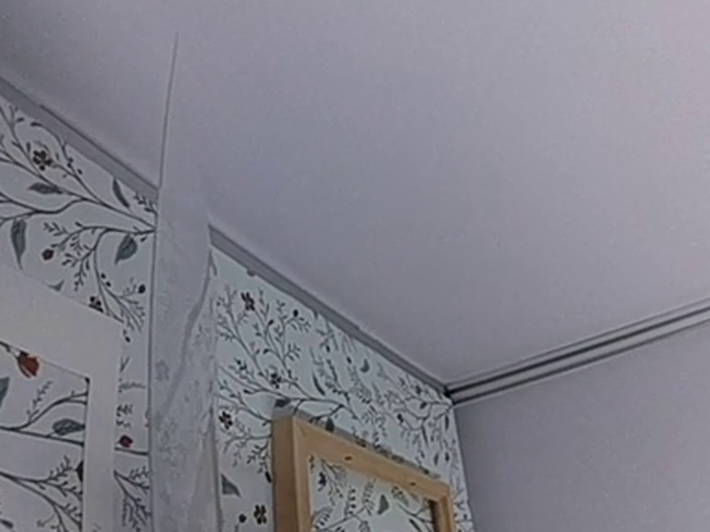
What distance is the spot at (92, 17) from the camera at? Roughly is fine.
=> 37 centimeters.
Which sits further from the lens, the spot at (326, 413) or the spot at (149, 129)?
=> The spot at (326, 413).
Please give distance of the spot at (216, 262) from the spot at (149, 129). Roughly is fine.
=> 14 centimeters.
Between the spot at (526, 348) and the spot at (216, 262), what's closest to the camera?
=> The spot at (216, 262).
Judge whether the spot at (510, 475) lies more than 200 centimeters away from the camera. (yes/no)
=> No.
